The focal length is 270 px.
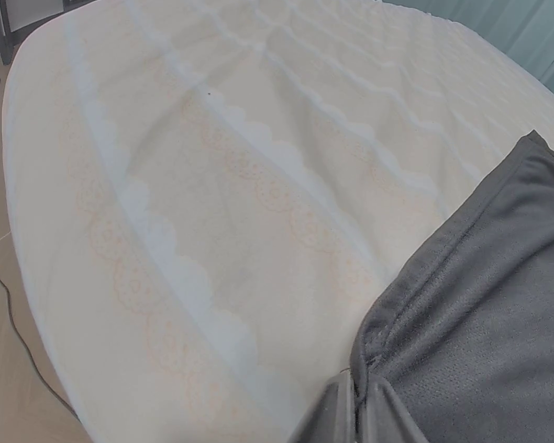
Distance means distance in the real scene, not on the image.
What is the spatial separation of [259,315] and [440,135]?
8.63 inches

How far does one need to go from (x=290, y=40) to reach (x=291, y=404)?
1.096 ft

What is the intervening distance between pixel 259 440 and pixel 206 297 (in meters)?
0.06

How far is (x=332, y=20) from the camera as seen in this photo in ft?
1.21

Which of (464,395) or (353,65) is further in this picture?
(353,65)

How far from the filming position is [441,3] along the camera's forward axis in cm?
113.0

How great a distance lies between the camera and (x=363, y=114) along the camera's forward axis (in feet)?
0.68

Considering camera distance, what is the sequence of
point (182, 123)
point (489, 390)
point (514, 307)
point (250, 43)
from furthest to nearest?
point (250, 43)
point (182, 123)
point (514, 307)
point (489, 390)

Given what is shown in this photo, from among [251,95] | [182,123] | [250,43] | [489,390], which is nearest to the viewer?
[489,390]

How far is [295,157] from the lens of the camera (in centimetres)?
15.9

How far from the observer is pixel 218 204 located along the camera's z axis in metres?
0.14

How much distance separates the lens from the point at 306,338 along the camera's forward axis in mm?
104

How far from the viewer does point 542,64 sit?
80.1 cm

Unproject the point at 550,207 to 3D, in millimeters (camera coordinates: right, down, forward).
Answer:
(244, -18, 167)

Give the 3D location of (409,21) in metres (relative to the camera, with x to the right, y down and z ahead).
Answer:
(0.278, -0.486, 0.508)

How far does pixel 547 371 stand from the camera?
0.09 m

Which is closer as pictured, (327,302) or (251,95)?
(327,302)

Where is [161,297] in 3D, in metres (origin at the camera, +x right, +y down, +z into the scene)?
(-0.048, 0.030, 0.110)

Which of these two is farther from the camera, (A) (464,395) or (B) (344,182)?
(B) (344,182)

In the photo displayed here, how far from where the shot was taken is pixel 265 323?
107 mm

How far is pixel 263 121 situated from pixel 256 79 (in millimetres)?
59

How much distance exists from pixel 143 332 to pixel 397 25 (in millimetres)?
625

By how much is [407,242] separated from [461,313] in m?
0.05
